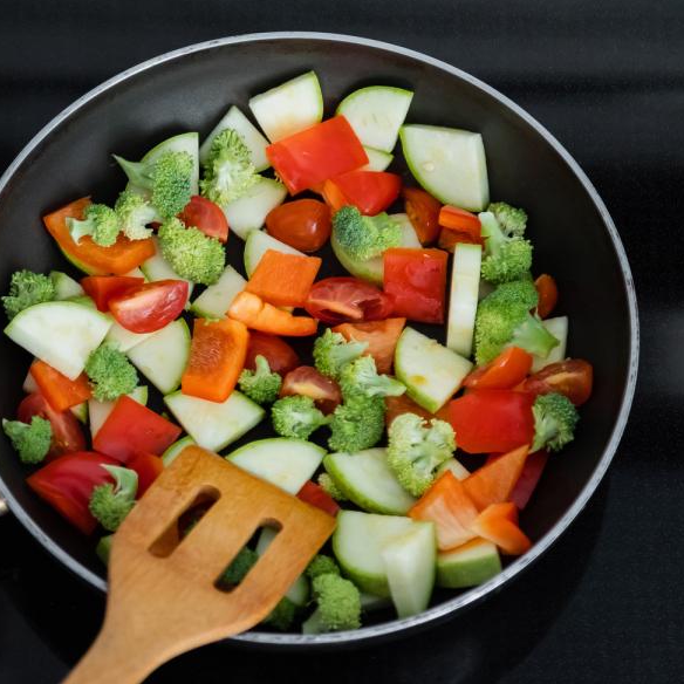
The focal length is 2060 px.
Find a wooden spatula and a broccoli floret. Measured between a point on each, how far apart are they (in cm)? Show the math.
Wooden spatula: pixel (182, 583), depth ≈ 77.3 cm
Broccoli floret: pixel (510, 322), depth ≈ 86.8 cm
Gap in the image plane ≈ 17.6 cm
Depth gap = 86.8 − 77.3 = 9.5 cm
Total distance = √(gap in the image plane² + depth gap²) = √(17.6² + 9.5²) = 20.0 cm
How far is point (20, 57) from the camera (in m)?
0.941
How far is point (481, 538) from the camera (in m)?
0.831
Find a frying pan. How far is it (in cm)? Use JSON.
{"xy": [81, 165], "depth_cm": 90.8}
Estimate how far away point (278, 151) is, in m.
0.907
